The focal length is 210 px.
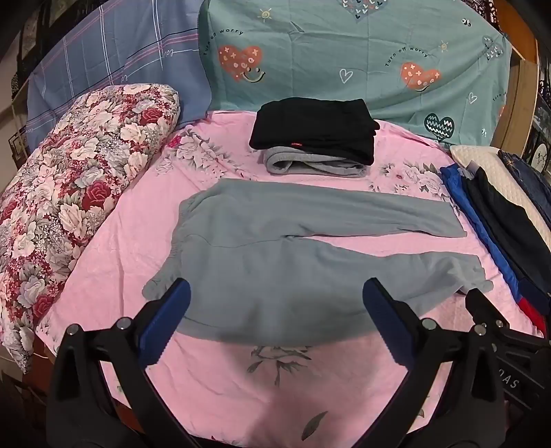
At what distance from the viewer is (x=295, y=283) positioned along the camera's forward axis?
0.923ft

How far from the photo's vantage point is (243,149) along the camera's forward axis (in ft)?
1.721

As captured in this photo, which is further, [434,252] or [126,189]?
[126,189]

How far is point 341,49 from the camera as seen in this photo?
467mm

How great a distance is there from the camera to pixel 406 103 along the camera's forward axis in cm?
55.0

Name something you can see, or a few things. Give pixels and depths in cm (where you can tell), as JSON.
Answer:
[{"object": "floral bolster", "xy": [69, 200]}, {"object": "pink floral sheet", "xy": [241, 379], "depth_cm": 18.1}]

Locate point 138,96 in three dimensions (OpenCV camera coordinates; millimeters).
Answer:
(-406, -364, 456)

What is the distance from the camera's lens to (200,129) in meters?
0.590

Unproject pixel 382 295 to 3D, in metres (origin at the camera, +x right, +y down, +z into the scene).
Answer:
(0.051, 0.036, 0.088)

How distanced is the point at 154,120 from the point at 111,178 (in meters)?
0.217

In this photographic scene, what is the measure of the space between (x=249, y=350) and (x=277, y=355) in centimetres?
3.3

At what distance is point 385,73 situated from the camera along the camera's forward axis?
0.487 metres

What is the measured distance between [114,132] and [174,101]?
221 millimetres

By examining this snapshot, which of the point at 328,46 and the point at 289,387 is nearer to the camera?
the point at 289,387

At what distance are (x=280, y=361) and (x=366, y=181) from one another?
0.403m

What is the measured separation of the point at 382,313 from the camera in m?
0.084

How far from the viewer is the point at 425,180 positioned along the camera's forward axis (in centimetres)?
46.7

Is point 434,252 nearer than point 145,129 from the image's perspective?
Yes
